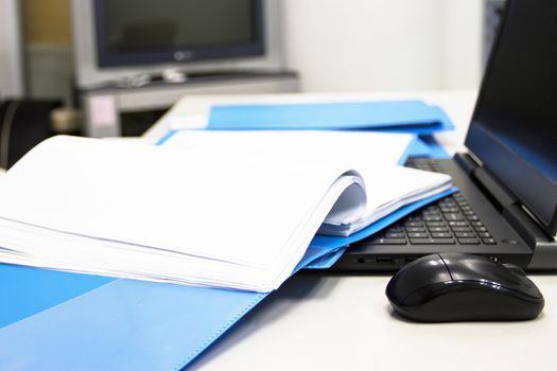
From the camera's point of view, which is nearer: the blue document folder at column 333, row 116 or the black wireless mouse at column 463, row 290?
The black wireless mouse is closest.

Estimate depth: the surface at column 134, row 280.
I'd estimate 74.3cm.

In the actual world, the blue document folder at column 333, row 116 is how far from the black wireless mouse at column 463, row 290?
roughly 65.3cm

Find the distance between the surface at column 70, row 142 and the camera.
About 86.8cm.

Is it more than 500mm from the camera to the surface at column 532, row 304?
yes

